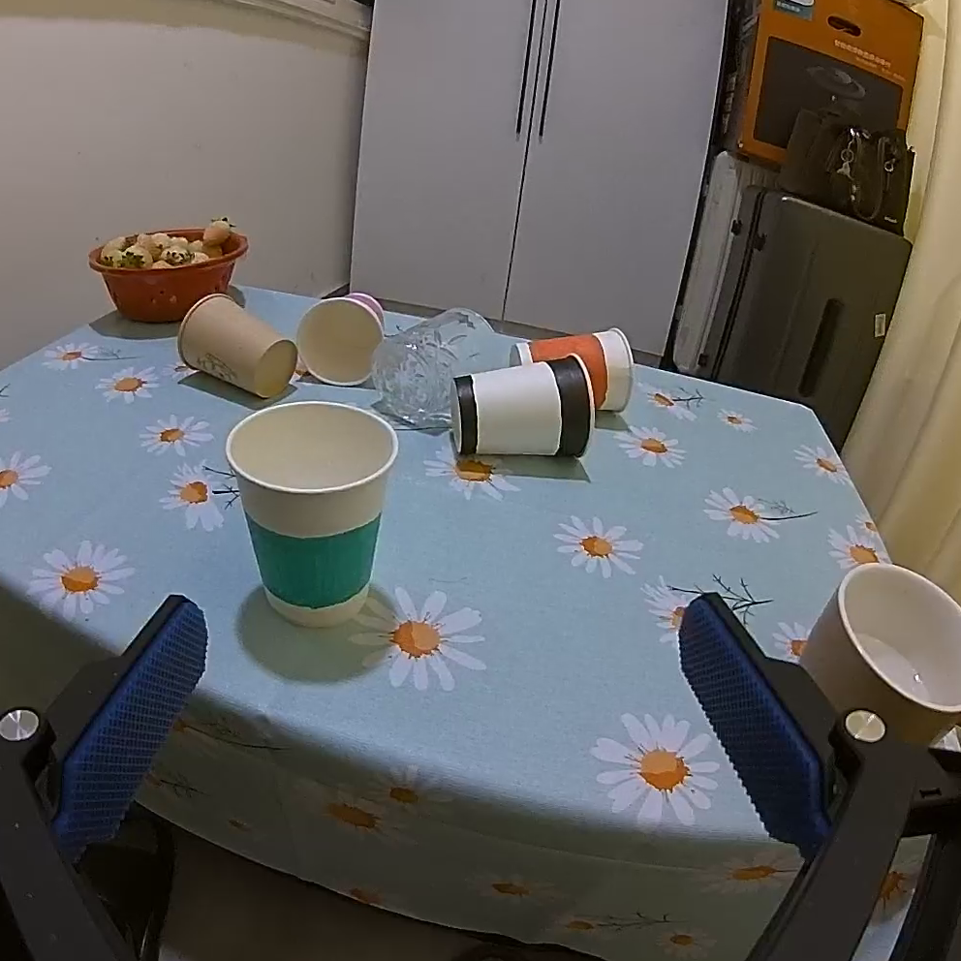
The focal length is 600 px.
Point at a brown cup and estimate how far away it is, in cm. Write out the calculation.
Location: (222, 339)
Edges: (223, 380), (251, 315)
Apparent span = √((251 − 223)² + (380 − 315)²) = 71 px
Real span ≈ 5.7 cm
Depth = focal length × real span ÷ apparent span = 600 × 5.7 ÷ 71 = 48.2 cm
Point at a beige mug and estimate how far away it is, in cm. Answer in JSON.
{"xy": [889, 645], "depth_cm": 24.8}
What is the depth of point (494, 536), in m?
0.355
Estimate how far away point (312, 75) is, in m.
1.325
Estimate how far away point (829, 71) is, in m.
0.954
